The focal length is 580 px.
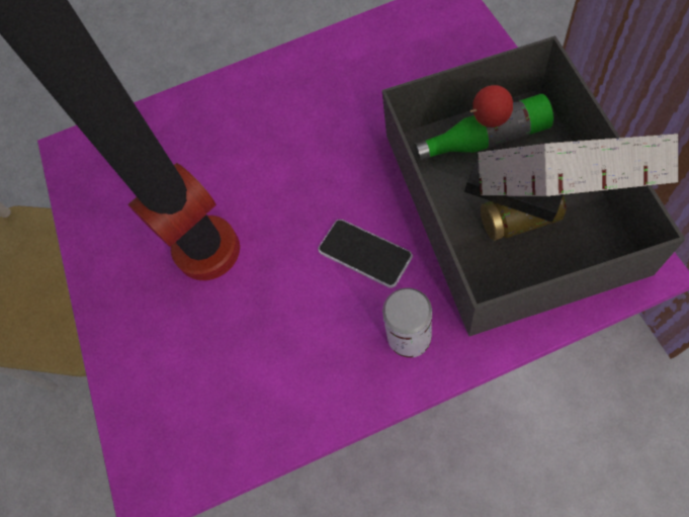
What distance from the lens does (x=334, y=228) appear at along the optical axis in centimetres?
97.1

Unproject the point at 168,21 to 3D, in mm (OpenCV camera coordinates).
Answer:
(-761, -1024, 2547)

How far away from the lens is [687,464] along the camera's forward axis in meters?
1.541

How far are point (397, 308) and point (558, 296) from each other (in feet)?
0.801

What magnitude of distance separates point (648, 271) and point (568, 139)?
0.909 ft

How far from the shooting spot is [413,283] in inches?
36.15

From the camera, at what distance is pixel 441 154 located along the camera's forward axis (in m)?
1.013

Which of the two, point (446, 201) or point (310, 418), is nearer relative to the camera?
point (310, 418)

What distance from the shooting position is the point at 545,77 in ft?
3.330

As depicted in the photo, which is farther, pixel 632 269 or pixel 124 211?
pixel 124 211

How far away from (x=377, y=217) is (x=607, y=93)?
2.756 feet

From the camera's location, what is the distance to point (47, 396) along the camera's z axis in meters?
1.872

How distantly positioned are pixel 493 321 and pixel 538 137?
14.43 inches

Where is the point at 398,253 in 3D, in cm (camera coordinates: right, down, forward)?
(8.7, -0.8, 93.6)

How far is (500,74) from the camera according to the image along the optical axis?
98.2 centimetres

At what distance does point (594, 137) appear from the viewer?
0.911 m

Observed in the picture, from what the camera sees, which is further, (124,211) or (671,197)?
(671,197)
